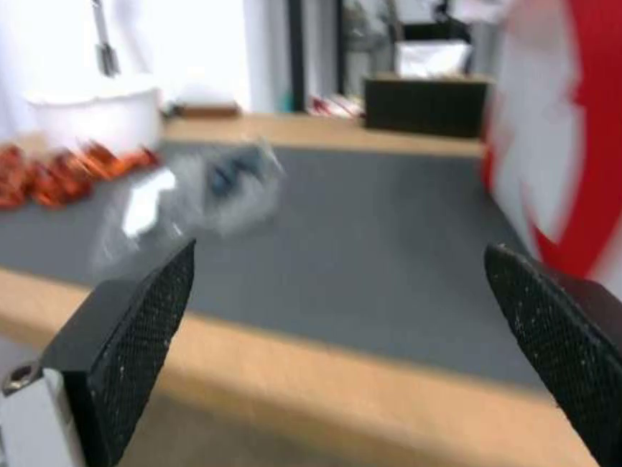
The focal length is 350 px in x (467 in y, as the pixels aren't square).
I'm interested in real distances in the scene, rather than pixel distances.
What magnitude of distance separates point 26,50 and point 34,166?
2.595 feet

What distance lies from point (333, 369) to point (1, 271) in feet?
1.195

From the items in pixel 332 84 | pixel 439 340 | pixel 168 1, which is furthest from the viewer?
pixel 332 84

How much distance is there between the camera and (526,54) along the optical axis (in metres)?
0.305

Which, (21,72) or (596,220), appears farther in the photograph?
(21,72)

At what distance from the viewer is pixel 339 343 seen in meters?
0.259

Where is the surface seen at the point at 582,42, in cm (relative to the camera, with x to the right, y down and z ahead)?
(18.2, -9.6, 23.3)

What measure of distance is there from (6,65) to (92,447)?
57.35 inches

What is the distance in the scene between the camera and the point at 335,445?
0.220 m

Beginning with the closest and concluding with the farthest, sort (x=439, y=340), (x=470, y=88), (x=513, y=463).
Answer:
1. (x=513, y=463)
2. (x=439, y=340)
3. (x=470, y=88)

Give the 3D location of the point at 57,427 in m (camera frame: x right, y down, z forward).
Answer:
(-0.046, 0.026, 0.062)

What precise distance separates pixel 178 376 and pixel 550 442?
0.235 metres

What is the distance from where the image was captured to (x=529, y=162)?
0.304m

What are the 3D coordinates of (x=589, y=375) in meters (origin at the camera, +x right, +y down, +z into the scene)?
(0.063, 0.024, 0.078)

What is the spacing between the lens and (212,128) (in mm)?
813

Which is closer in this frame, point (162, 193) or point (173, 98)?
point (162, 193)

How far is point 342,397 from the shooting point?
0.224 meters

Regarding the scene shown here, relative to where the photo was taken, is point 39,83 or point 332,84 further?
point 332,84

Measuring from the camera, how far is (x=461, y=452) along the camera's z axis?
7.56 inches

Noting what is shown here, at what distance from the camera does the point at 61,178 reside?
19.65 inches

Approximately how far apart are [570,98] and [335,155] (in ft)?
1.232

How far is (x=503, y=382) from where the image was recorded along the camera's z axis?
22.4 cm

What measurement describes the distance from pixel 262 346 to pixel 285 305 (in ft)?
0.137
